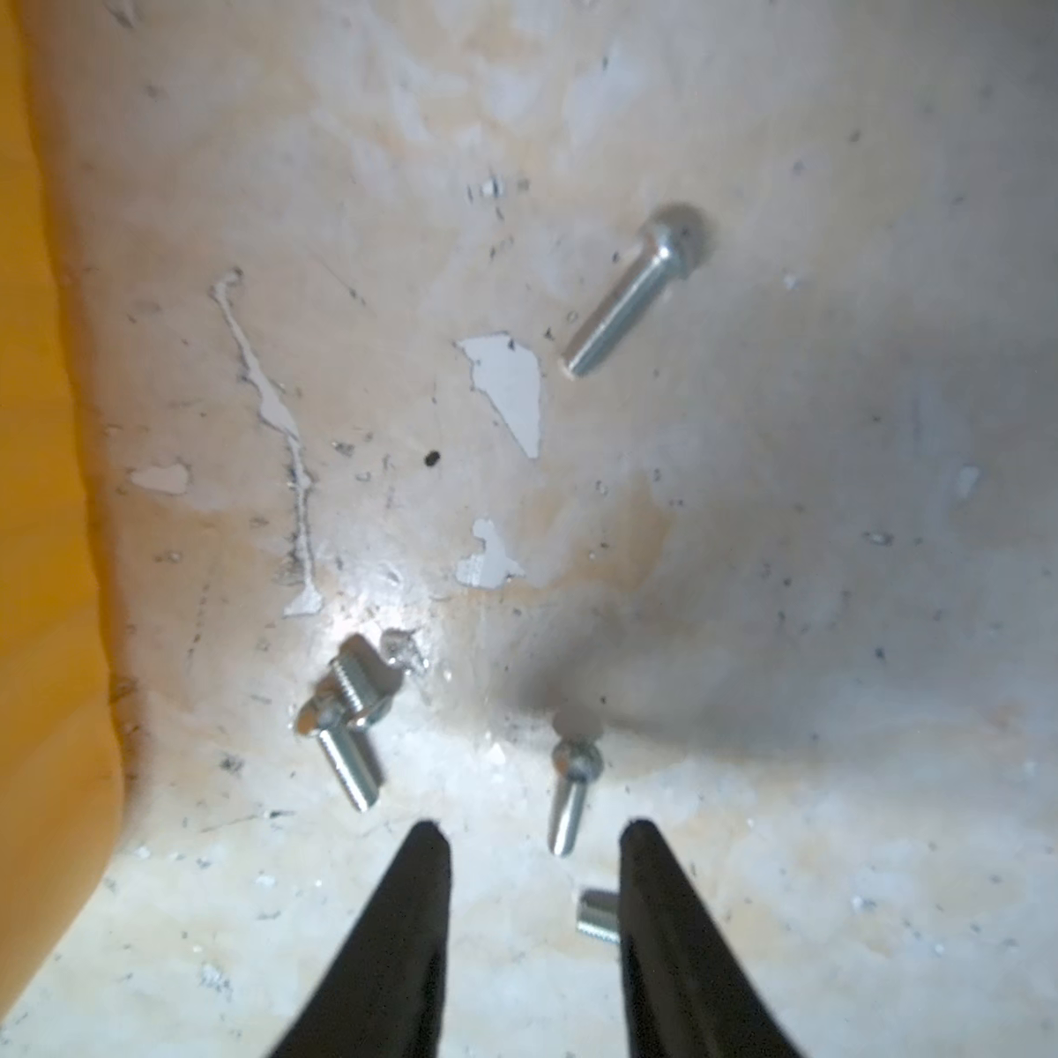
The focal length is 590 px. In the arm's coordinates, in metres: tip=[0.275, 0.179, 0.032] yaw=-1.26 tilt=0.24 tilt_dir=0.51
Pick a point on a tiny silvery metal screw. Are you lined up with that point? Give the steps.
Tiny silvery metal screw: pixel (675, 233)
Spot straight below the gripper: (528, 771)
Gap right in the image ≈ 0.022 m
Gap up in the image ≈ 0.091 m
Image right, in the arm's axes = (cos(yaw), sin(yaw)) = (cos(-1.26), sin(-1.26)) = (0.306, -0.952)
Image up, in the arm's axes = (-sin(yaw), cos(yaw)) = (0.952, 0.306)
Move = gap right × image right + gap up × image up = 0.022 × (0.306, -0.952) + 0.091 × (0.952, 0.306) = (0.093, 0.007) m
Goal = tip + move = (0.275, 0.179) + (0.093, 0.007) = (0.368, 0.186) m
Length of the move = √(0.093² + 0.007²) = 0.093 m
Lined up (within 0.02 m)? 0.093 ≥ 0.02, so no
